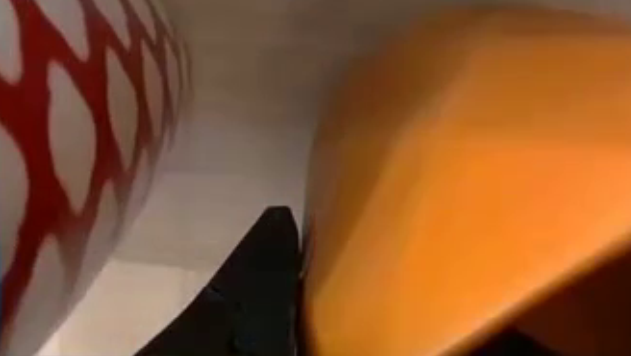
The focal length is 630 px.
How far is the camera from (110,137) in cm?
9.0

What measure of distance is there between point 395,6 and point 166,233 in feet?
0.275

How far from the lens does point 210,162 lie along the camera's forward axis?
0.527 feet

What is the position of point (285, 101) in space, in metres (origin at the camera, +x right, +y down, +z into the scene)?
(-0.008, -0.019, 0.154)

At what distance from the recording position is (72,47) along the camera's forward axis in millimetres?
78

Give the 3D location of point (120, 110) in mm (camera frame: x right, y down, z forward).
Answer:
(-30, -10, 93)

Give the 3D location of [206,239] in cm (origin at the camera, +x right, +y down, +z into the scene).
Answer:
(-2.9, 1.6, 16.7)

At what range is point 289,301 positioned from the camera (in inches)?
2.85

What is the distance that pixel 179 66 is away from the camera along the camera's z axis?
5.57 inches

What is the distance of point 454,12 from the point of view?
0.142 m

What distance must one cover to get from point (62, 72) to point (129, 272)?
0.107m

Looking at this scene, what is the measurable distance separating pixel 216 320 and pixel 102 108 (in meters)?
0.037

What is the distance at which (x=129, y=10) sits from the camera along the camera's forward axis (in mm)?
110

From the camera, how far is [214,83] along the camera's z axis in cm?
15.4

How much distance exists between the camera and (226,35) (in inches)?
5.92

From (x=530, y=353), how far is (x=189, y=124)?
112 millimetres
